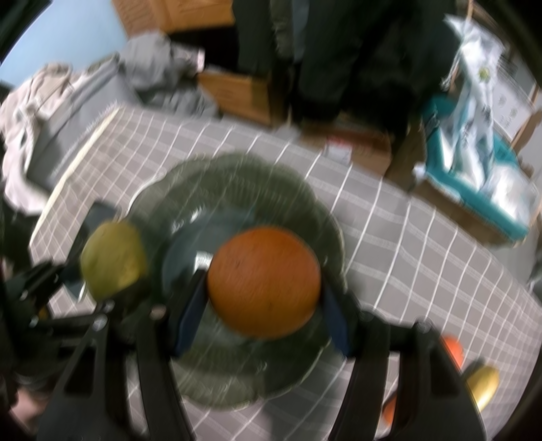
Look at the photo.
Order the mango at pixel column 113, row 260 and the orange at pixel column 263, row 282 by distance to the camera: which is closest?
orange
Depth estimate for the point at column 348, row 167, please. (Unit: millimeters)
225
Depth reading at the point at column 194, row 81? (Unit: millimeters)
672
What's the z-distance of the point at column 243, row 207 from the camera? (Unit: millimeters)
231
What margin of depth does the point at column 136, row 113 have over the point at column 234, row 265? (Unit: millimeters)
224
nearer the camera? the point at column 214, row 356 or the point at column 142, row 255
point at column 142, row 255
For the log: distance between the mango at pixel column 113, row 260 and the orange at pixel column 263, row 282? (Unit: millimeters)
117
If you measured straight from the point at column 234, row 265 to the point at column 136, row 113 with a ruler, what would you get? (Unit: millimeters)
396
